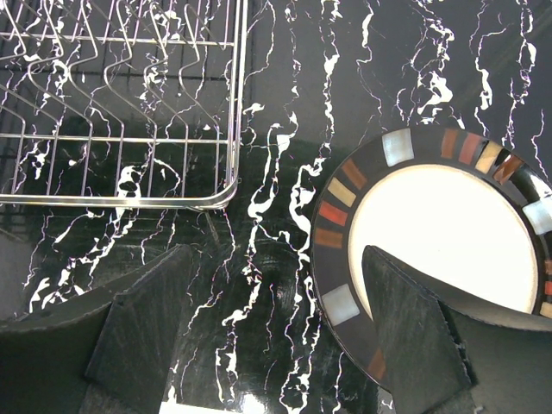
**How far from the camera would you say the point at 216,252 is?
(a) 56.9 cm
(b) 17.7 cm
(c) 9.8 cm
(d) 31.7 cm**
(d) 31.7 cm

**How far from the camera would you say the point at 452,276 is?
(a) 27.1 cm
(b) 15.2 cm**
(a) 27.1 cm

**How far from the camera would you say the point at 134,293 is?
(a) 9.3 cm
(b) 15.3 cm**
(a) 9.3 cm

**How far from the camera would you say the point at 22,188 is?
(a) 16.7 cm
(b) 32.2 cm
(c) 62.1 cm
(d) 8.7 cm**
(b) 32.2 cm

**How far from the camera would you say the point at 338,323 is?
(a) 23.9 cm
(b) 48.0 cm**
(a) 23.9 cm

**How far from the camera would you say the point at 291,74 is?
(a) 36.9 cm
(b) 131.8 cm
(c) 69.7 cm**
(a) 36.9 cm

